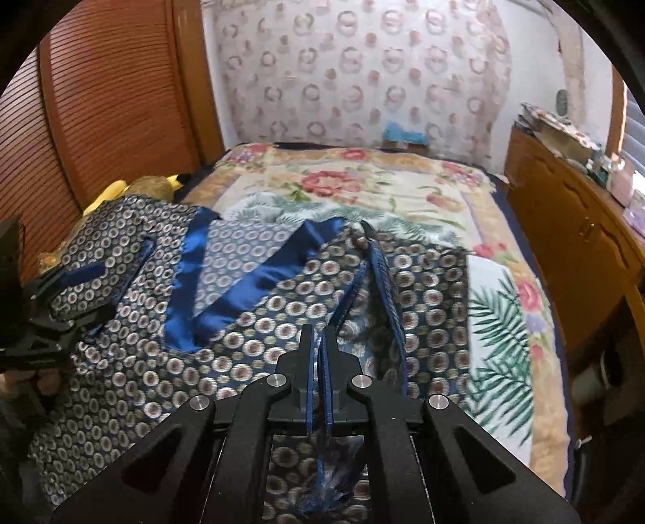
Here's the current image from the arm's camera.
Looking through the camera, the surface at (208, 112) is about 61.7 inches away.
From the viewpoint of this photo, the surface at (394, 221) is 29.1 inches away.
Relative to the camera, the surface at (319, 278) sits at a depth of 9.4 inches.
